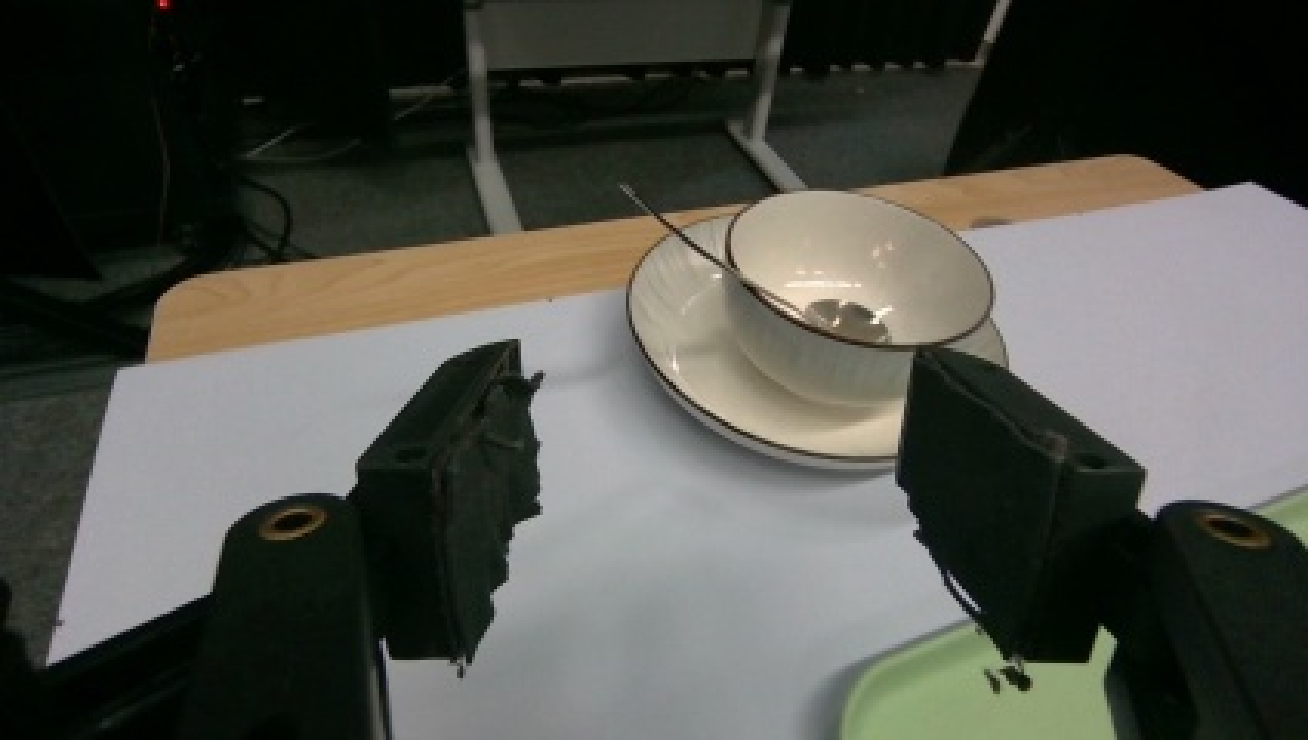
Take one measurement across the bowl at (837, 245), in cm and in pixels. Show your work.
True span ≈ 11.0 cm
Edge pixels: (726, 299), (991, 299)
Span in pixels = 991 − 726 = 265 px
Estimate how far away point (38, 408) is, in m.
1.052
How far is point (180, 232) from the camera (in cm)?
129.3
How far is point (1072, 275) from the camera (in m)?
0.427
